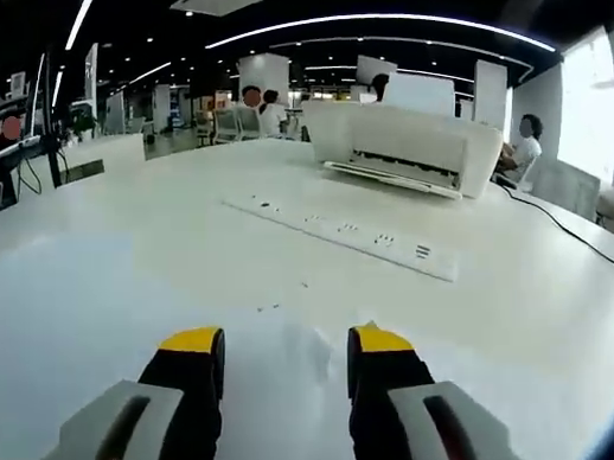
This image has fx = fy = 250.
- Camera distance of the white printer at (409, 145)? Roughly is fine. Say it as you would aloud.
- Four hundred eighty-two millimetres
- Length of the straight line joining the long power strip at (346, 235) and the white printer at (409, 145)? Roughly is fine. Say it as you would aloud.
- Three hundred thirty-seven millimetres
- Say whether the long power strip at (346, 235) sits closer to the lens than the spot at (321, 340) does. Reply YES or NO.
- NO
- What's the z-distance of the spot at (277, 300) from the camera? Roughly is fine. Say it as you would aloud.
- One hundred seventy-one millimetres
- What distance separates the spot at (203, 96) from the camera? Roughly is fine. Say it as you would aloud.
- Four thousand one hundred ninety-four millimetres
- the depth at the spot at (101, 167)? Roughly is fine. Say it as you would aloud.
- One thousand three hundred forty-nine millimetres
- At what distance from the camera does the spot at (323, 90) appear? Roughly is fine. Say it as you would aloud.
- Four thousand five hundred eighty-four millimetres
